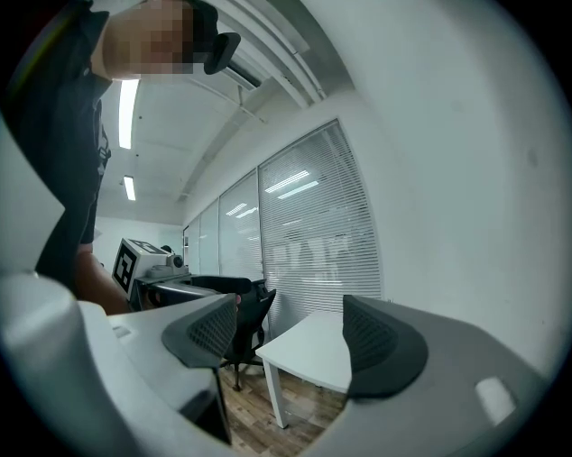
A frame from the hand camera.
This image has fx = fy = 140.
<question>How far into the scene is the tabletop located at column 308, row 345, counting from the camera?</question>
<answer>The camera is separated from the tabletop located at column 308, row 345 by 57.2 cm.</answer>
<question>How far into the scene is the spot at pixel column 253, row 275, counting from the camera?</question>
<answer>The camera is separated from the spot at pixel column 253, row 275 by 155.4 cm.</answer>
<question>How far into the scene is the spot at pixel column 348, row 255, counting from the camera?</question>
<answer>The camera is separated from the spot at pixel column 348, row 255 by 93.4 cm.</answer>
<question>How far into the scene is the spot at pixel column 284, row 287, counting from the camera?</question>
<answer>The camera is separated from the spot at pixel column 284, row 287 by 125.8 cm.</answer>
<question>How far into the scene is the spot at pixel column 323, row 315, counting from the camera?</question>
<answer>The camera is separated from the spot at pixel column 323, row 315 by 90.3 cm.</answer>
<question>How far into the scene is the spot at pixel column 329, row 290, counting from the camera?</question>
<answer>The camera is separated from the spot at pixel column 329, row 290 by 99.1 cm.</answer>
